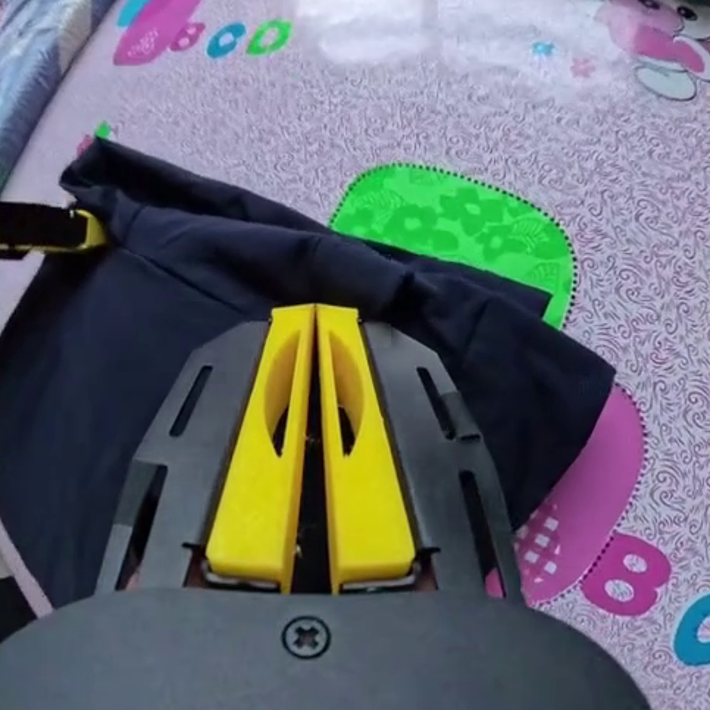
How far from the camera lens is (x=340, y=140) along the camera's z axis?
283mm

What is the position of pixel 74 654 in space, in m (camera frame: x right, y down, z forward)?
(-0.035, 0.041, 0.039)

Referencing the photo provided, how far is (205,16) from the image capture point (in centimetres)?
36.8

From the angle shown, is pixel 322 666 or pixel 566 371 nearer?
pixel 322 666

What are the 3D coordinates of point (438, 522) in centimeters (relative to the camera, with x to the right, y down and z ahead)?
(1.5, 2.9, 6.9)

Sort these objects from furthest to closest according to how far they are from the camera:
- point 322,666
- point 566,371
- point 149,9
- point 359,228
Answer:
point 149,9, point 359,228, point 566,371, point 322,666

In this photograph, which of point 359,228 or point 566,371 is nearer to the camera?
point 566,371

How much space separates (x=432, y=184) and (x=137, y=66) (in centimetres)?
43.7

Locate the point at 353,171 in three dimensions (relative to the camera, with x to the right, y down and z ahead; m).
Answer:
(0.001, -0.130, 0.277)

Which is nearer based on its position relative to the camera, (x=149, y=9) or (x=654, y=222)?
(x=654, y=222)

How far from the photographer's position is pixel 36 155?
1.534 ft

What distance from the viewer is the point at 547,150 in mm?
231

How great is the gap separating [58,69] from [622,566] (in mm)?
893

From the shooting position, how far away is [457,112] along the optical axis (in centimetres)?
25.4

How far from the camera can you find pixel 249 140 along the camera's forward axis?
0.315m

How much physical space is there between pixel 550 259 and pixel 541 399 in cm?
9.0

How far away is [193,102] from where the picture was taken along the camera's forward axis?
0.349m

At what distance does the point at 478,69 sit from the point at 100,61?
55.4 cm

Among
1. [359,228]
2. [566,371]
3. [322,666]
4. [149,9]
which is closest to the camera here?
[322,666]

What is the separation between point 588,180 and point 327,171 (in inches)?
7.07

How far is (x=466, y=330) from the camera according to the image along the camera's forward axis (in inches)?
7.45

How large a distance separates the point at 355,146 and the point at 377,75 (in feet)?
0.222

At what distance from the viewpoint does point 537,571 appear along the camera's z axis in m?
0.206
